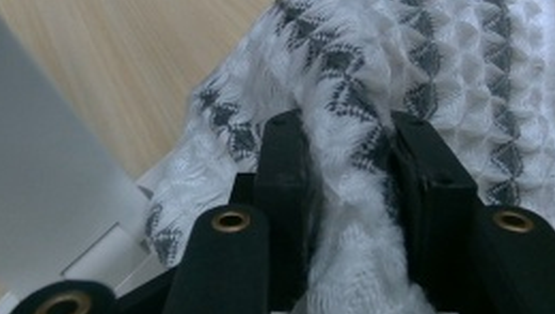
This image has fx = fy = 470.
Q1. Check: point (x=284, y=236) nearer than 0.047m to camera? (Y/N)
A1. N.

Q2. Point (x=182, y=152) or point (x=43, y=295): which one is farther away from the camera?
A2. Point (x=182, y=152).

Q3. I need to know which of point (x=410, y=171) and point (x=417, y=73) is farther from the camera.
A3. Point (x=417, y=73).

